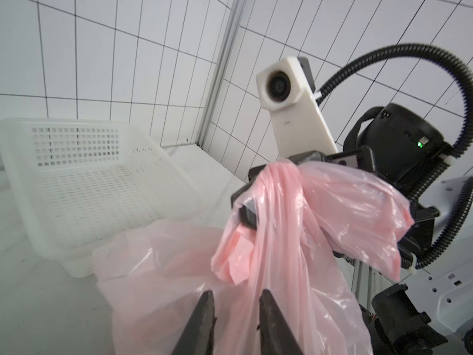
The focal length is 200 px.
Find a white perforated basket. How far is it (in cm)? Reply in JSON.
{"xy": [95, 181], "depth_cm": 46.2}
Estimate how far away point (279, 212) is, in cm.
10.5
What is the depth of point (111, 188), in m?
0.46
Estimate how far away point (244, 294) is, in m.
0.10
